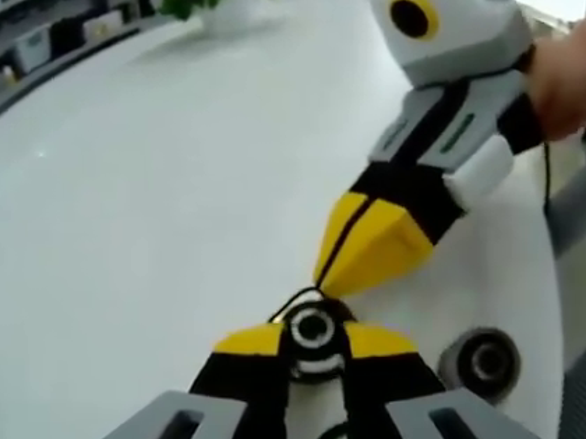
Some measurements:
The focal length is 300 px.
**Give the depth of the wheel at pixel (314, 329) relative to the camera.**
Roughly 4.9 in.

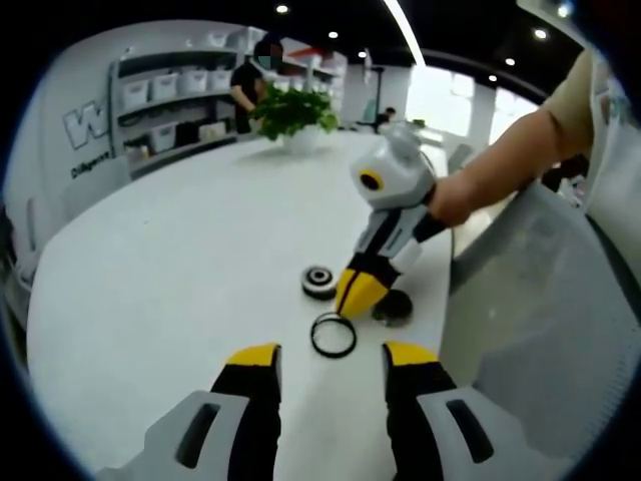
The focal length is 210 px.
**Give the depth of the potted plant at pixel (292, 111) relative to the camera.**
Roughly 26.3 in.

